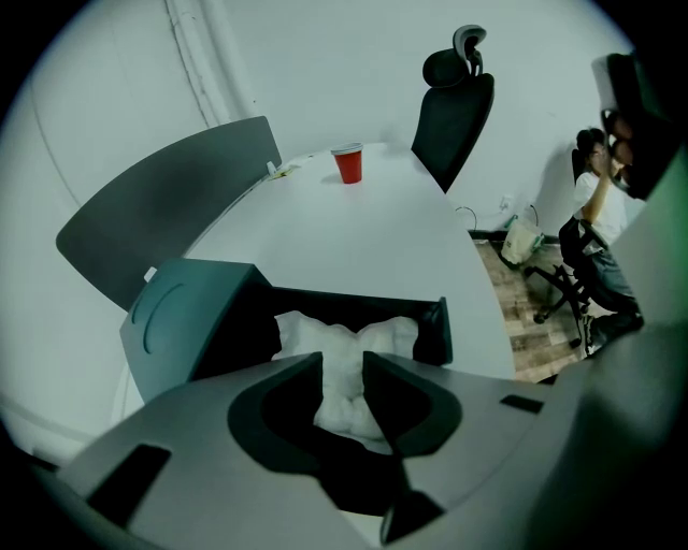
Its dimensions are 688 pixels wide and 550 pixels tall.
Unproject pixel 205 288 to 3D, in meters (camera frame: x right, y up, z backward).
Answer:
(-0.124, -0.013, -0.120)

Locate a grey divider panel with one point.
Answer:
(162, 205)

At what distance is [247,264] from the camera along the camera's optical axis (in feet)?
0.41

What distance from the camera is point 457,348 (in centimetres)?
11.8

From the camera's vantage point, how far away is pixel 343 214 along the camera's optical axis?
0.28 meters

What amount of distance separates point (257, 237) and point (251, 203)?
23.4 centimetres

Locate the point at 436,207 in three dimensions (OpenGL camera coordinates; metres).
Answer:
(0.161, 0.115, -0.247)

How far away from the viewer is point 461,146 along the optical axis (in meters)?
0.26

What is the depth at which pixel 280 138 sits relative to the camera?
0.71m

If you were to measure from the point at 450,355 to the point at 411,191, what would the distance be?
1.028 ft

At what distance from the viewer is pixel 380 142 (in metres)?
0.72

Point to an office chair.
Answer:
(457, 102)

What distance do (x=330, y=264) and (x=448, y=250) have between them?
0.15 m

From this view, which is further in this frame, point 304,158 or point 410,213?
point 304,158

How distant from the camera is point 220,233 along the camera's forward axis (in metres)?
0.35

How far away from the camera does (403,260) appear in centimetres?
18.9

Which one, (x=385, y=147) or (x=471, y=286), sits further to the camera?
(x=385, y=147)

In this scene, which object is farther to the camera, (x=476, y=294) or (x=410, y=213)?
(x=410, y=213)

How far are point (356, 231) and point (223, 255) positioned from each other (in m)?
0.26
